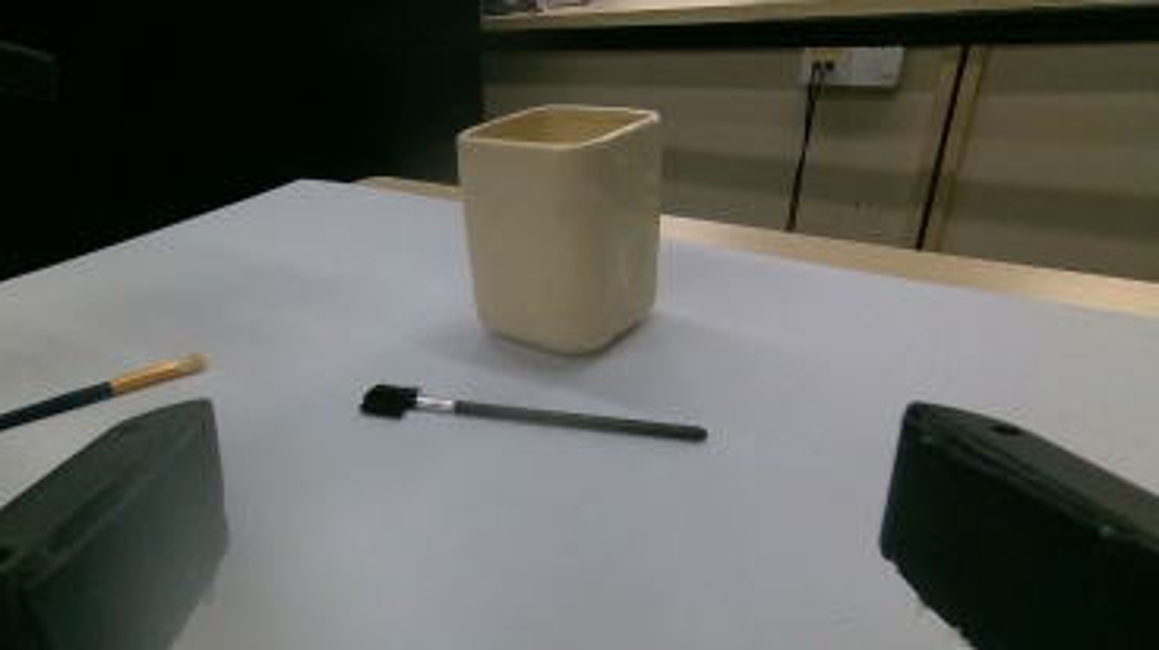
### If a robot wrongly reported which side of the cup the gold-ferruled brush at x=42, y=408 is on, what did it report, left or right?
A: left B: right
B

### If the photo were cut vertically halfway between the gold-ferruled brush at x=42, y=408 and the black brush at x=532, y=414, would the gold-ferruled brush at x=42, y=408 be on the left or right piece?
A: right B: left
B

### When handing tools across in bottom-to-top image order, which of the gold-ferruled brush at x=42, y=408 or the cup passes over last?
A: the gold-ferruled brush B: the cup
B

